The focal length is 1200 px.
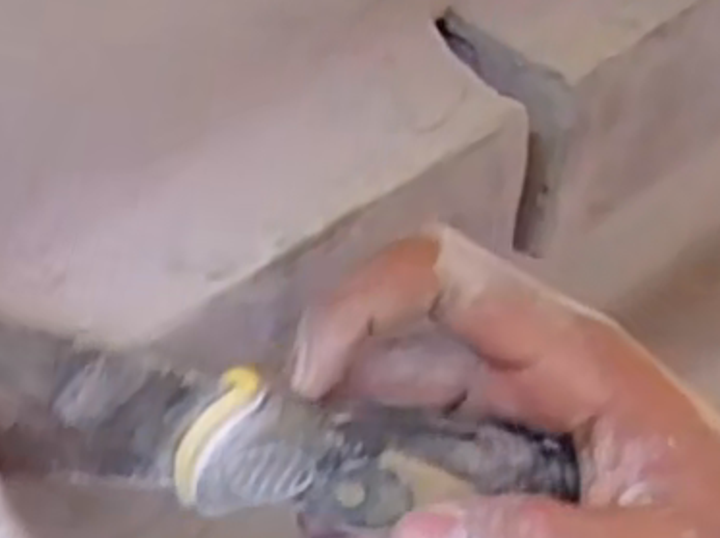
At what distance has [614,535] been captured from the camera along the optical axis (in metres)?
0.255

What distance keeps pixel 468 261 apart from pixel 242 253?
0.052 metres

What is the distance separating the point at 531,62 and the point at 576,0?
26mm

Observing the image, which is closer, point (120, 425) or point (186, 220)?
point (120, 425)

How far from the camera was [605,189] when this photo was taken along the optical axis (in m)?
0.375

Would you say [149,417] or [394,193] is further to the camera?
[394,193]

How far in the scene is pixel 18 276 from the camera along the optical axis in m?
0.262

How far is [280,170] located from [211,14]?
0.043 m

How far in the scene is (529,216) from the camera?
362mm

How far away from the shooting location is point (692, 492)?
0.274 m

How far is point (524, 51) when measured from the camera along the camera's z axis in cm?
32.6

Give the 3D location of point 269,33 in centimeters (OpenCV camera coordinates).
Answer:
(-2.2, -5.6, 28.3)

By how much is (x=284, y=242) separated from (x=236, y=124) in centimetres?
3.4

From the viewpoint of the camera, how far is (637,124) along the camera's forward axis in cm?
36.1

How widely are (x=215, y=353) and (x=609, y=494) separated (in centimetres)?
9.5

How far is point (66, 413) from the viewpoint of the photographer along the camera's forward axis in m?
0.226

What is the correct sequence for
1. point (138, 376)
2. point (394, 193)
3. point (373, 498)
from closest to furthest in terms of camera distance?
point (138, 376) → point (373, 498) → point (394, 193)

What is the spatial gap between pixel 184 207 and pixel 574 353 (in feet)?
0.311

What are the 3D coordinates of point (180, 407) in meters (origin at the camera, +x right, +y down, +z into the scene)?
(-0.036, 0.028, 0.238)

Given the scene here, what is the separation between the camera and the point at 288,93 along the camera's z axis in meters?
0.296

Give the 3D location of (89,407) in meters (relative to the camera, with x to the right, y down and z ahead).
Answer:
(-0.052, 0.027, 0.228)

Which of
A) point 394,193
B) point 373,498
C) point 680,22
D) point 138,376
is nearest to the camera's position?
point 138,376

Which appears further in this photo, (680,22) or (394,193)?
(680,22)
